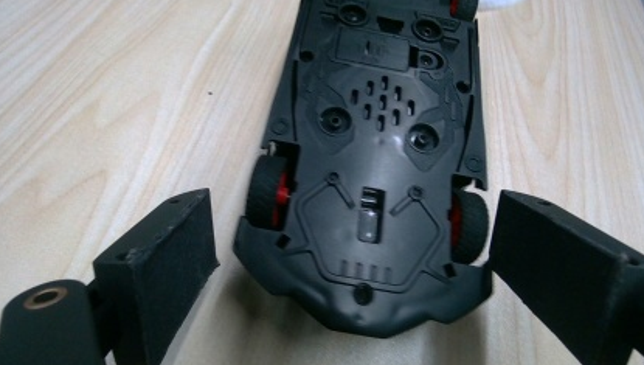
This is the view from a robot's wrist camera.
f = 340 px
In this picture, how far from the camera is the surface at (275, 269)?
A. 5 in B. 7 in C. 2 in D. 3 in
D. 3 in
In this picture, how far from the camera is the surface at (545, 202)? Roughly is fine.
3 in
In this picture, how far from the camera is the surface at (304, 128)?
A. 1 in B. 2 in C. 4 in D. 7 in
C. 4 in
In this picture, how far from the camera is the surface at (432, 58)?
A. 4 in B. 6 in
A. 4 in
In this picture, how far from the camera is the surface at (568, 179)?
A. 11 in B. 3 in C. 5 in D. 23 in
C. 5 in
In this picture, how far from the camera is the surface at (449, 39)?
A. 2 in B. 1 in C. 3 in D. 4 in
D. 4 in
quick q: the surface at (244, 193) under 11 in from the cam?
A. No B. Yes
B. Yes
If you measured straight from the surface at (275, 269) to the surface at (244, 193) with a ruler, what would you get?
A. 2 in B. 4 in
A. 2 in
